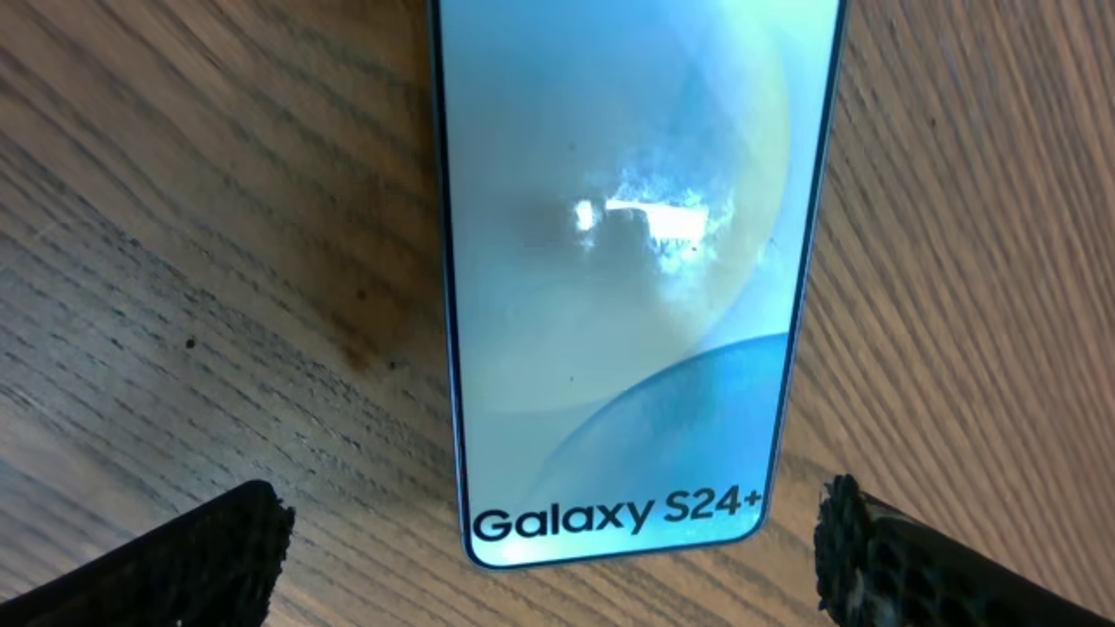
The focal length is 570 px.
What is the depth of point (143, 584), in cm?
6.5
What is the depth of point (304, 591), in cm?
13.8
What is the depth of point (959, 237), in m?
0.14
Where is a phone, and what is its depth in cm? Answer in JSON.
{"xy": [633, 110], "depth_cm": 10.5}
